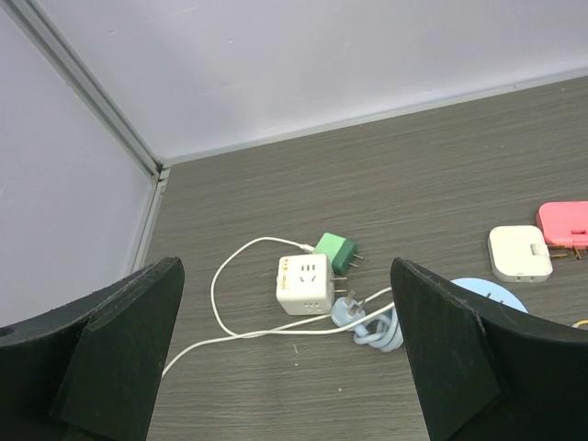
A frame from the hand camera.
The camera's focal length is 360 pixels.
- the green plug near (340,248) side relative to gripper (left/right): right
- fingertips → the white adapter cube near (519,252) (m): 0.350
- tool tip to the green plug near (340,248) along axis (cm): 17.8
